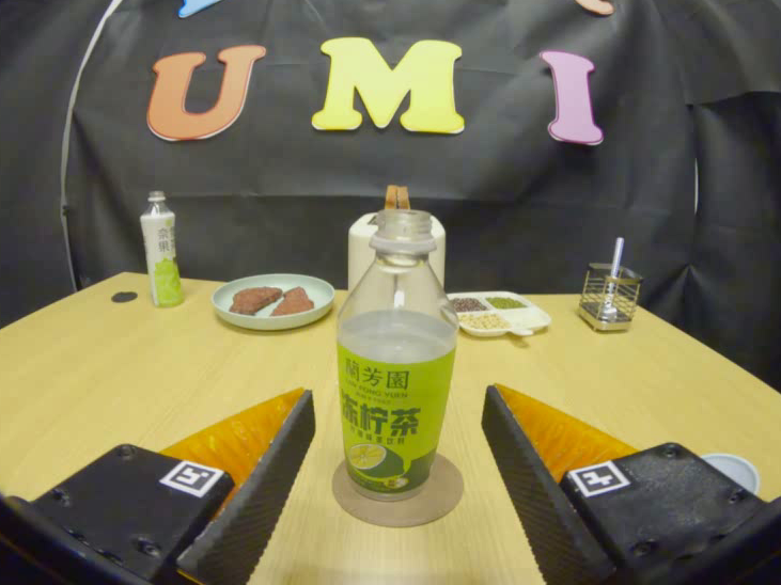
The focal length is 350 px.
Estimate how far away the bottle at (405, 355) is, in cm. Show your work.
Actual size ≈ 5.4 cm
Edges: (338, 347), (452, 361)
Size in the image = √((452 − 338)² + (361 − 347)²) = 115 px
Depth = focal length × actual size ÷ size in the image = 350 × 5.4 ÷ 115 = 16.4 cm
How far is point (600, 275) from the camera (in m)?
0.49
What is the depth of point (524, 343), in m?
0.43
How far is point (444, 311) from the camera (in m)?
0.16
